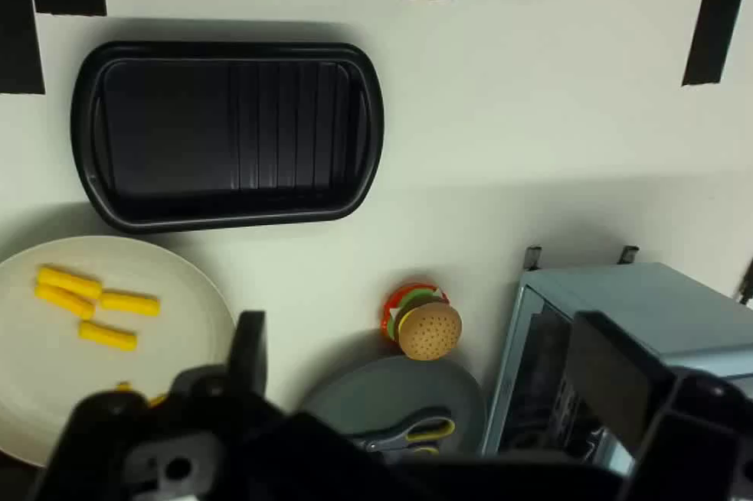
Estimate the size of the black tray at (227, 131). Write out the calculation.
Actual size ~ 25.4 cm
Edge pixels: (71, 137), (382, 137)
Apparent size = 382 - 71 = 311 px
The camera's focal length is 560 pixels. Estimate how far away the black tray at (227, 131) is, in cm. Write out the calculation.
Distance from the camera = focal length * actual size / apparent size = 560 * 25.4 / 311 = 45.7 cm
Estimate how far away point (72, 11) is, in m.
0.412
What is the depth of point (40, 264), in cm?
47.7
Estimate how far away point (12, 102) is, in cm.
42.7
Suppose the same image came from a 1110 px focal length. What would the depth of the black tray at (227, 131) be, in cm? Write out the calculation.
Distance from the camera = focal length * actual size / apparent size = 1110 * 25.4 / 311 = 90.7 cm
